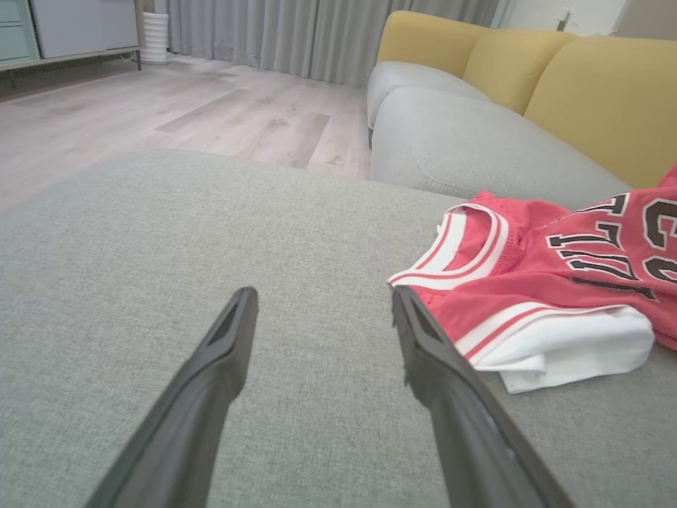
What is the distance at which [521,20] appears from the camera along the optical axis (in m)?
2.506

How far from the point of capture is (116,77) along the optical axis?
87.93 inches

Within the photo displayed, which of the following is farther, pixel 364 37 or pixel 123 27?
pixel 364 37

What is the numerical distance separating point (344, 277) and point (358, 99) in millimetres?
2921

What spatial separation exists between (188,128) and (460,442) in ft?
6.067

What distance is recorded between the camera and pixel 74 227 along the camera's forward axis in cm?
27.6

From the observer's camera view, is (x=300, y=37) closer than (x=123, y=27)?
No

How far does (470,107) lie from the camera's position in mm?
1189

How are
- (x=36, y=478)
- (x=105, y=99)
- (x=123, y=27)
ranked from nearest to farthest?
(x=36, y=478) < (x=105, y=99) < (x=123, y=27)

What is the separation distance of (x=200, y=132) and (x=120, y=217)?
4.913 ft

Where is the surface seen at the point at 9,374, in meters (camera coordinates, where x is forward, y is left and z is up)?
(0.168, 0.177, -0.064)

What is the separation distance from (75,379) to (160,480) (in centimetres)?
16.9

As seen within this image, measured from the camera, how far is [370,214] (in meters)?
0.364

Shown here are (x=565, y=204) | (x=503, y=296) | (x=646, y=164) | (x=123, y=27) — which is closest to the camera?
(x=503, y=296)

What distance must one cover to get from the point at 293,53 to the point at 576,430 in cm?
381.6

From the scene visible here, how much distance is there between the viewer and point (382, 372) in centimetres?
20.6

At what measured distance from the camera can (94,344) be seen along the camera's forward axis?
0.190m

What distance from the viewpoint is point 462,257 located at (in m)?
0.303

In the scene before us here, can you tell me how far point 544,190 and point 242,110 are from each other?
1.841 metres

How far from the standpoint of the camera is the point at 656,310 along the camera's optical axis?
0.823 feet

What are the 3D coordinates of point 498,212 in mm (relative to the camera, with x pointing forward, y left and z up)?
(335, -152, 40)

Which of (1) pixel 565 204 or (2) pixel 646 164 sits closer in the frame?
(1) pixel 565 204

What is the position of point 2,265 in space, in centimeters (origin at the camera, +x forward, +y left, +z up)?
(23.0, 24.2, -0.8)
